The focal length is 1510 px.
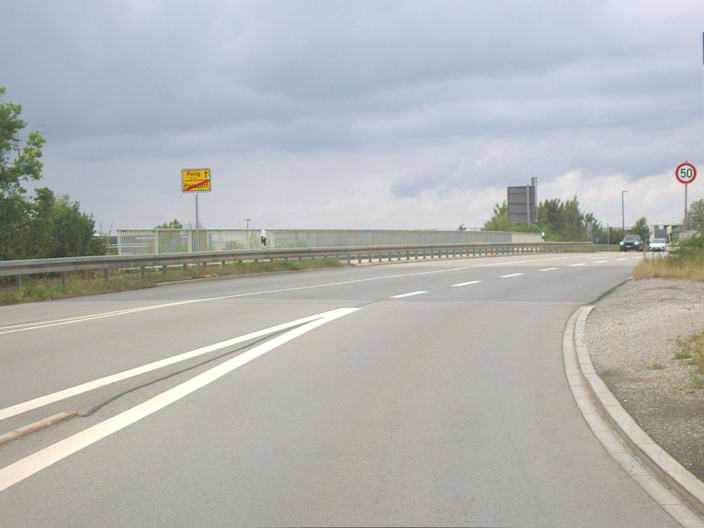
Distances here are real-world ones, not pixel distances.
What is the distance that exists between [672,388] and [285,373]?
14.6ft

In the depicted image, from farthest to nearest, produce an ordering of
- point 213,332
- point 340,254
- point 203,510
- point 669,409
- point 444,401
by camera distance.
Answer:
1. point 340,254
2. point 213,332
3. point 444,401
4. point 669,409
5. point 203,510

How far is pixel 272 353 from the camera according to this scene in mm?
19073

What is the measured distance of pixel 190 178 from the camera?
42271 millimetres

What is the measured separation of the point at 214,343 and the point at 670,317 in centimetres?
725

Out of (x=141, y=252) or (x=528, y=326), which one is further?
(x=141, y=252)

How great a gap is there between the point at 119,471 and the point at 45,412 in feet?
11.4

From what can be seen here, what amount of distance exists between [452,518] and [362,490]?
3.12 ft

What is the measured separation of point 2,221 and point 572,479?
1220 inches

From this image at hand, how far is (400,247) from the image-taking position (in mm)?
59213

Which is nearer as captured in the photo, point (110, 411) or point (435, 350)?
point (110, 411)

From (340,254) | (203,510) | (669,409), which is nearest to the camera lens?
(203,510)

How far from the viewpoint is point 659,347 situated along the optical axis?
1867 cm

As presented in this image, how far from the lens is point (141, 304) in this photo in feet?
100

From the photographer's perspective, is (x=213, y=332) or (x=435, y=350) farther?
(x=213, y=332)

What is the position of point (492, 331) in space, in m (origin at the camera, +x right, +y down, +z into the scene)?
(2.08, 0.99, 22.32)

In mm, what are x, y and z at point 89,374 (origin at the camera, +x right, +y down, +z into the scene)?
(-2889, 1207, 16660)

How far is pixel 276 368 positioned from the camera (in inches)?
680

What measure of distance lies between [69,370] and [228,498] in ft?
28.0

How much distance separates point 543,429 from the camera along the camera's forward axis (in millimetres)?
12191

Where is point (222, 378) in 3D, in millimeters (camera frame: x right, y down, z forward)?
(-1376, 1211, 16106)

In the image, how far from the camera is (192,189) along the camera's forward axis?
42.3 m

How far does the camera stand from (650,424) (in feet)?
38.7
